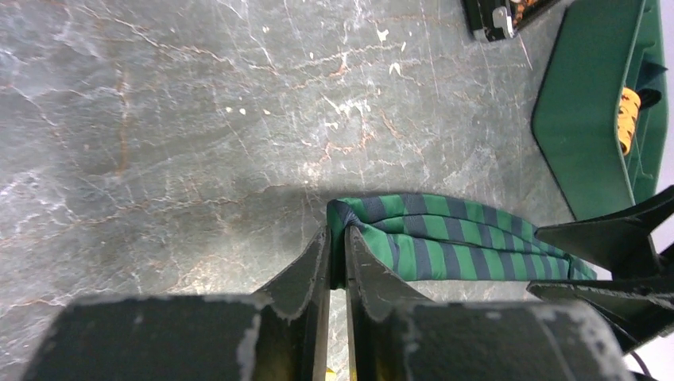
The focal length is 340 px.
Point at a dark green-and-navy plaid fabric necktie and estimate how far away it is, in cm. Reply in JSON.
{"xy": [441, 238], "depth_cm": 29.0}
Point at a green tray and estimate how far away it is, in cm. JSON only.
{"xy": [610, 32], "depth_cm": 37.7}
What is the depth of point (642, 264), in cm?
30.6
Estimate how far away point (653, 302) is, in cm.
25.2
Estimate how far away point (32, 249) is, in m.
0.12
